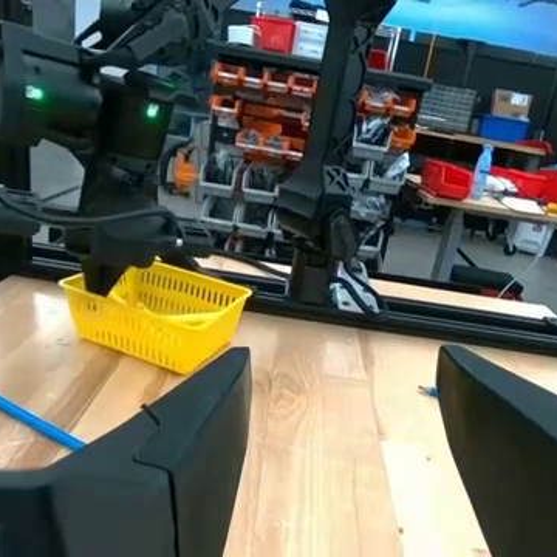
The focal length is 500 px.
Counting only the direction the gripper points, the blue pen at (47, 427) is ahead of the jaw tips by 0.20 m.
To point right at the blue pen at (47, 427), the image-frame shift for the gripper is down.
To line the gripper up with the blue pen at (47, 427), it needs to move 0.19 m left.
